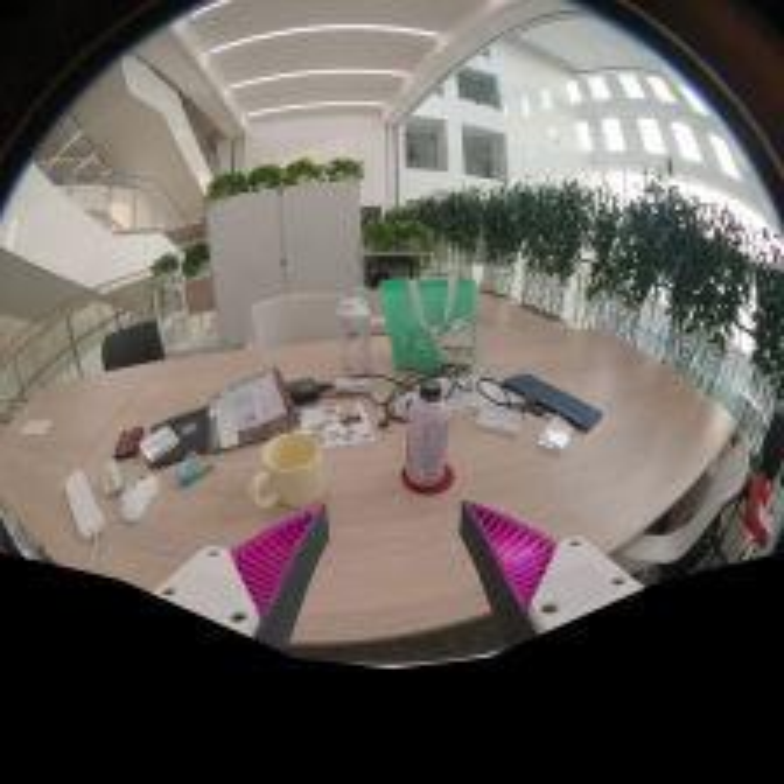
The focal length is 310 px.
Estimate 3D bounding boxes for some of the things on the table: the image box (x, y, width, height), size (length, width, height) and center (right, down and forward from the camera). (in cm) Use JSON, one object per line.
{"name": "yellow mug", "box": [248, 434, 78, 74], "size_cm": [12.2, 9.5, 7.8], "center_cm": [-16.7, 12.6, 45.3]}

